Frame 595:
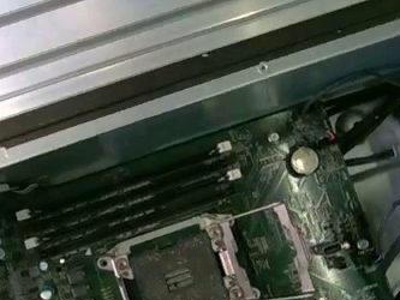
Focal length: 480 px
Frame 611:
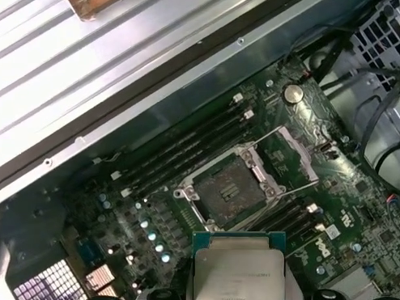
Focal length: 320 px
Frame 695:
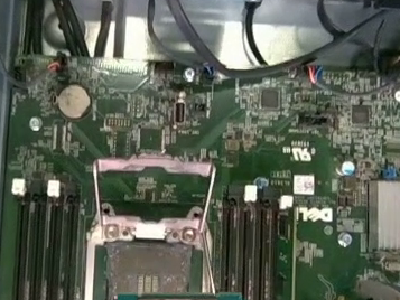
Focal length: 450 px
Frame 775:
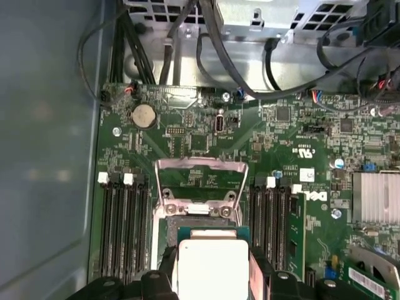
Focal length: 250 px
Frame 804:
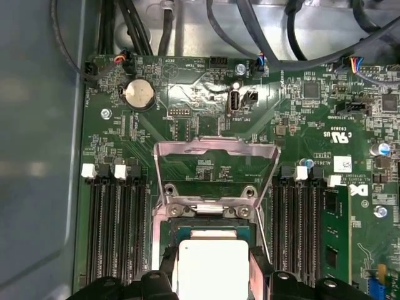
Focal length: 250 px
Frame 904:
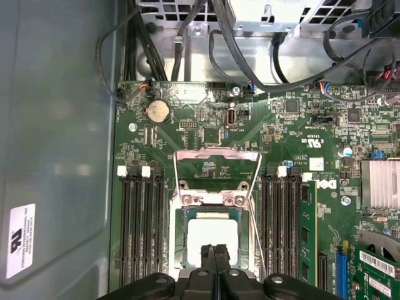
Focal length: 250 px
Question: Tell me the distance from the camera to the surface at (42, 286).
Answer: 12.9 centimeters.

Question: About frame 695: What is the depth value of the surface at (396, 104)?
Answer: 29.8 centimeters.

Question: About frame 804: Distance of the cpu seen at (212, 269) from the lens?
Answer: 14.8 centimeters.

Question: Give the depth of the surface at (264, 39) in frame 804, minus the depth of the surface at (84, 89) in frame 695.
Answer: -13.0 centimeters.

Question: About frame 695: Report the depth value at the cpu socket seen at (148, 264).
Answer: 26.2 centimeters.

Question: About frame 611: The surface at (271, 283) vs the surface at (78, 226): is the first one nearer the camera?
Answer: Yes.

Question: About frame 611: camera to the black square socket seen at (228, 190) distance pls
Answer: 33.6 centimeters.

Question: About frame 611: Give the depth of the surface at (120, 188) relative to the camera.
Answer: 34.1 centimeters.

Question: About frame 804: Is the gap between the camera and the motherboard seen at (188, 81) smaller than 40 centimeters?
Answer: Yes.

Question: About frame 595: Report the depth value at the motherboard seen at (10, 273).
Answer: 32.1 centimeters.

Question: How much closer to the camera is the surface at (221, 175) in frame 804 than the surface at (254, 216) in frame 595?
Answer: 17.5 centimeters.

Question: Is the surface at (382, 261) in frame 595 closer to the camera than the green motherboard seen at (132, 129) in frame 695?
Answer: No.

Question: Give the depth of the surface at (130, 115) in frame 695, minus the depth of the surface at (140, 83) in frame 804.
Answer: 10.5 centimeters.

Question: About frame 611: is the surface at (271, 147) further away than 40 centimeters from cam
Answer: No.

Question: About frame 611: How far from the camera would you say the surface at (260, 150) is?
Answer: 33.9 centimeters.

